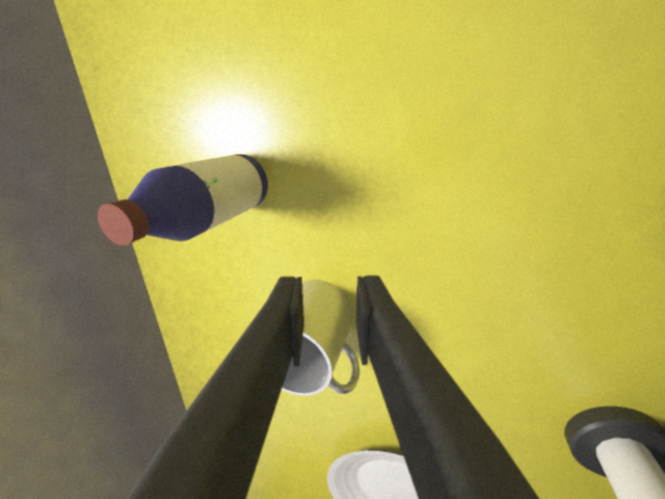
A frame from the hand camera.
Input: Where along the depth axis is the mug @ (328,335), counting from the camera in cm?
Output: ~30.0 centimetres
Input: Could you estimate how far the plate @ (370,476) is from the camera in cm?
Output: ~48.3 centimetres
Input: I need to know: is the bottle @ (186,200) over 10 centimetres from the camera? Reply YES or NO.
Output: YES
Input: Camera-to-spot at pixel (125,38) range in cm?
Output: ~32.1 centimetres
